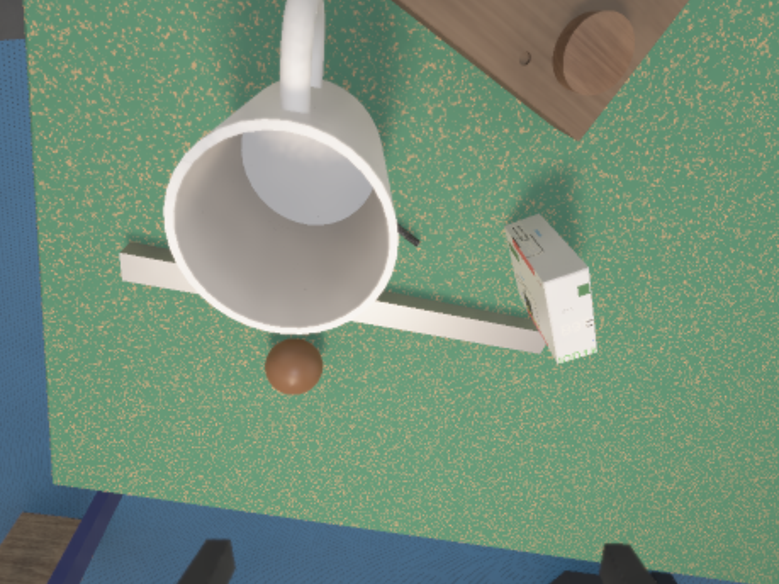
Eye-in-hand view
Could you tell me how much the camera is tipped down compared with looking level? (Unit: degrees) 59°
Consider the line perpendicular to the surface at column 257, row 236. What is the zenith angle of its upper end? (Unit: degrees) 90°
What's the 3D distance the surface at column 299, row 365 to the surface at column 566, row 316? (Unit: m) 0.168m
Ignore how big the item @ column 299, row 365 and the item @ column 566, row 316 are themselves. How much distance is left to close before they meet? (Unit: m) 0.145m
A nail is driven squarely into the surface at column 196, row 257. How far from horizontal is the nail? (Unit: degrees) 0°
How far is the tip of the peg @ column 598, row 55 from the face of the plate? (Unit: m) 0.013m
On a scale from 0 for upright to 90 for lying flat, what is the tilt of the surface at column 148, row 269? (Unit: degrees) 89°
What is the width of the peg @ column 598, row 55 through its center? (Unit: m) 0.030m
